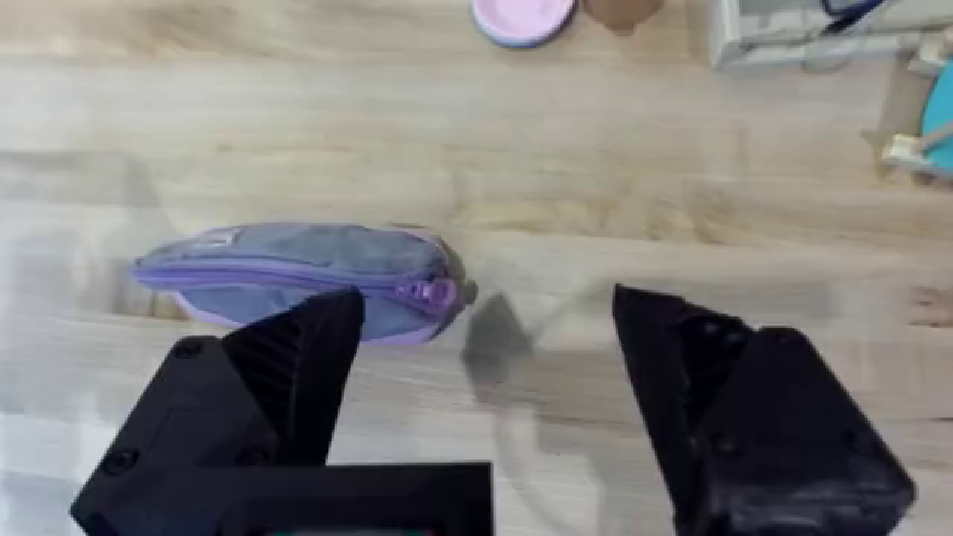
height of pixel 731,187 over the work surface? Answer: It's 0 mm up.
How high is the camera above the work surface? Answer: The camera is at 405 mm.
